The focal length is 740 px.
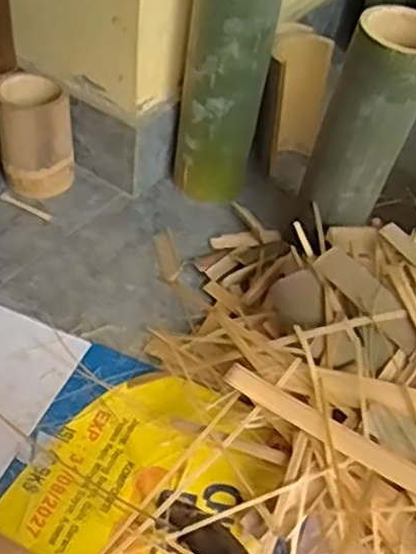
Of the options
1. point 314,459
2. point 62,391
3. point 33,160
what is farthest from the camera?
point 33,160

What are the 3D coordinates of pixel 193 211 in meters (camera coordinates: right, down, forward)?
(-0.019, -0.082, 0.936)

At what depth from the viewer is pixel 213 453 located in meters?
0.644

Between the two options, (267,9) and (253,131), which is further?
(253,131)

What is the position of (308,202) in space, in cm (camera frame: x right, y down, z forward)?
(10.8, -8.0, 81.4)

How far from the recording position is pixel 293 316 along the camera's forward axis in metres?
0.722

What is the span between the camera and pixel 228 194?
95.3 centimetres

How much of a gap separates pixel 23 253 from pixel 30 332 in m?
0.131

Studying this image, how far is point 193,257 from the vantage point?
851mm

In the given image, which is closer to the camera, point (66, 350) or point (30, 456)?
point (30, 456)

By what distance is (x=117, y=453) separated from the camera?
26.04 inches

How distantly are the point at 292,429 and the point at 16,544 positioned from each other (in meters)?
0.259

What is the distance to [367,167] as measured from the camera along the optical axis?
77.0cm

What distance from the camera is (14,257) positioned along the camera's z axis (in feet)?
2.730

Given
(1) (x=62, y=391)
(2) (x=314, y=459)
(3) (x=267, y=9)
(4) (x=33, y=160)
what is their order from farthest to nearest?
(4) (x=33, y=160), (3) (x=267, y=9), (1) (x=62, y=391), (2) (x=314, y=459)

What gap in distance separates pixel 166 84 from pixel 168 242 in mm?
187

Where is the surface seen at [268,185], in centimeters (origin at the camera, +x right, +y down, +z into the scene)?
(7.8, -11.8, 98.7)

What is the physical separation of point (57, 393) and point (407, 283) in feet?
1.138

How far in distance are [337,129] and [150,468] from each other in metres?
0.378

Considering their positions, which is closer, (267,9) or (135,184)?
(267,9)

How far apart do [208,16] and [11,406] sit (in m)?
0.452

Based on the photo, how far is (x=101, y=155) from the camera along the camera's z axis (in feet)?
2.999

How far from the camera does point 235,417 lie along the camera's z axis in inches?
26.79
